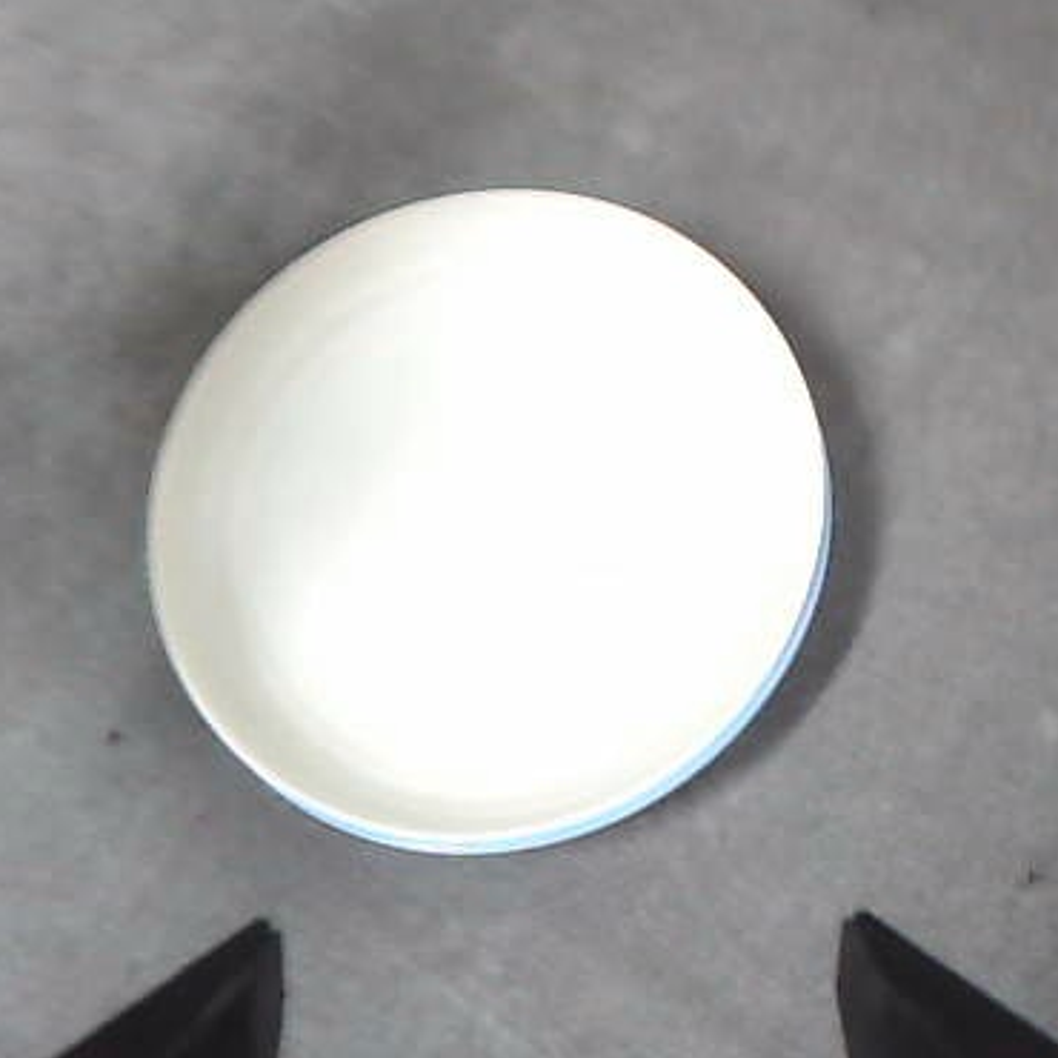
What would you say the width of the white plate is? around 207 mm
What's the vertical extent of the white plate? around 33 mm
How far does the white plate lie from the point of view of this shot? around 405 mm
